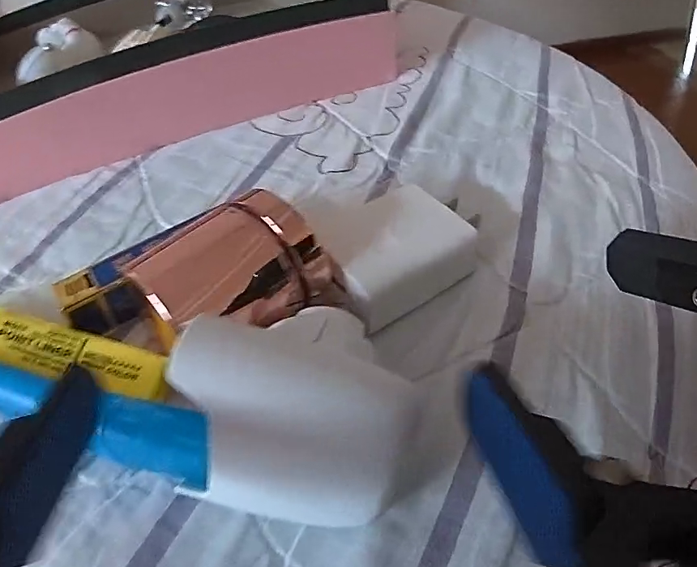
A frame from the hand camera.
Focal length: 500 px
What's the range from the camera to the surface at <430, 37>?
About 33.1 centimeters.

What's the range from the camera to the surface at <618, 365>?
About 14.6 centimeters.

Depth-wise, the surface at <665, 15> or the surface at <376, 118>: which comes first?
The surface at <376, 118>.

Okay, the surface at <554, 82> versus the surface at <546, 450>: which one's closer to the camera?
The surface at <546, 450>.

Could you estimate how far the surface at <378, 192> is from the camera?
About 21.2 centimeters.

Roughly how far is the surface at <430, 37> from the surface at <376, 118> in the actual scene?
About 12.9 centimeters.

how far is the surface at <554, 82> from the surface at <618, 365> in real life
About 20.7 centimeters.

